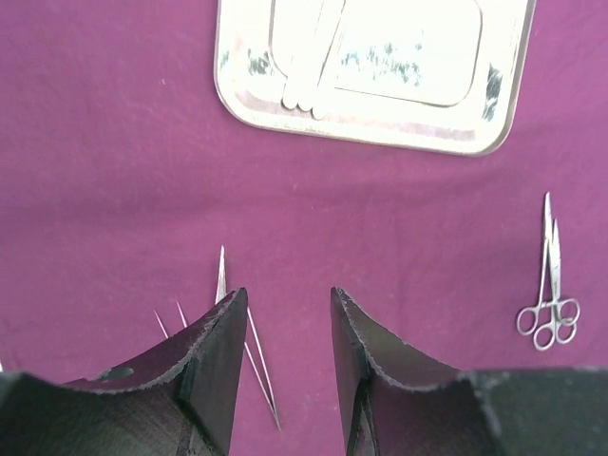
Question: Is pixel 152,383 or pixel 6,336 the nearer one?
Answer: pixel 152,383

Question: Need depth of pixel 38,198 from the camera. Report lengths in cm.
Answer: approximately 24.7 cm

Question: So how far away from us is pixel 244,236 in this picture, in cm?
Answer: approximately 28.5 cm

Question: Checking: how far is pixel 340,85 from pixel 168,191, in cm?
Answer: approximately 15.1 cm

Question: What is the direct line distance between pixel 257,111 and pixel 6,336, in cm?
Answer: approximately 23.9 cm

